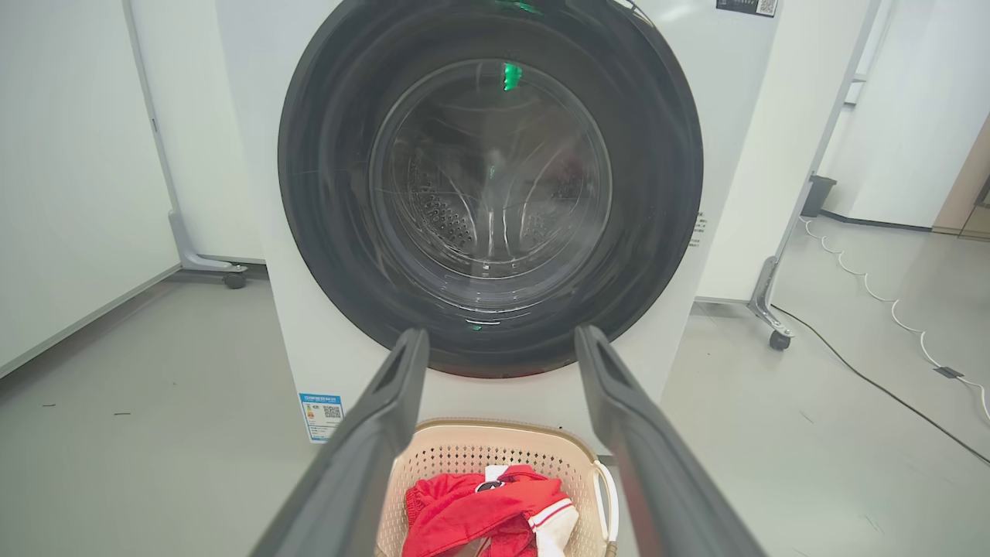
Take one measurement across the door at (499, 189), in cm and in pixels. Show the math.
Real size ~ 41.2 cm
Endpoints: (281, 189), (701, 189)
Size in pixels = 701 - 281 = 420 px
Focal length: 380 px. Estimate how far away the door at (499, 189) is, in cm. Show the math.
Distance from the camera = focal length * real size / size in pixels = 380 * 41.2 / 420 = 37.3 cm
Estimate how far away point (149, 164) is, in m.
0.80
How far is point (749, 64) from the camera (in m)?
0.34
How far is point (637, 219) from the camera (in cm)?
39.7
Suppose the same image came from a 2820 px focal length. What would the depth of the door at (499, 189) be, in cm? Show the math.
Distance from the camera = focal length * real size / size in pixels = 2820 * 41.2 / 420 = 276.6 cm
